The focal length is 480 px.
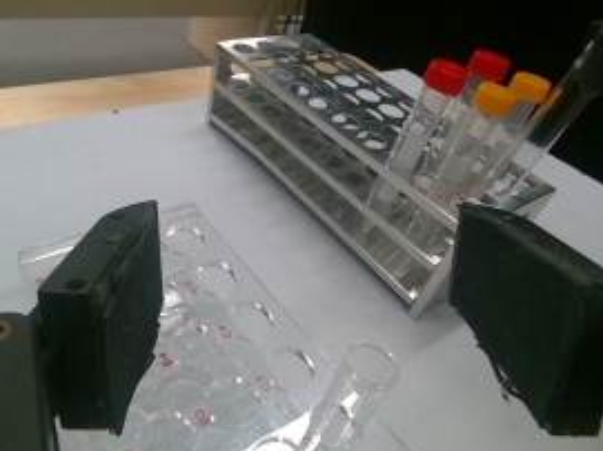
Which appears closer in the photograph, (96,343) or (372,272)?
(96,343)

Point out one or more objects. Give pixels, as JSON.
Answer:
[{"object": "clear plastic tray", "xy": [232, 329]}]

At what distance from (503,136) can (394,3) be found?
1211mm

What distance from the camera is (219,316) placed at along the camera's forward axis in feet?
0.587

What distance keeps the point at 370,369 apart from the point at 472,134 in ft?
0.617

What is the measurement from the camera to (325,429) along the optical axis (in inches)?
5.89

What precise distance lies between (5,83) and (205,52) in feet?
2.937

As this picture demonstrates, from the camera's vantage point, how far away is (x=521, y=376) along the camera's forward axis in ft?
0.278

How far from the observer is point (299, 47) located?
0.405 metres

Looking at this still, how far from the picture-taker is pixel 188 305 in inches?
7.03

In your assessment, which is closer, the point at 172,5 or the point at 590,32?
the point at 590,32

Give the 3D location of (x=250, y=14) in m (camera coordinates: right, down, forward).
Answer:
(-0.188, -0.763, 1.736)

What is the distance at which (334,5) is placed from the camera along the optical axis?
1437 millimetres

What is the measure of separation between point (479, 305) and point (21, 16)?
1.609 meters

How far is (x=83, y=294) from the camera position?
0.214ft

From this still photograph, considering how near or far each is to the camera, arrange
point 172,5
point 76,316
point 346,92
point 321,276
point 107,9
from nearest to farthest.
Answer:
point 76,316, point 321,276, point 346,92, point 107,9, point 172,5

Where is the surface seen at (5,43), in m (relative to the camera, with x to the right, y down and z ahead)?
(-1.226, -0.757, 1.894)

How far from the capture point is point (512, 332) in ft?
0.285
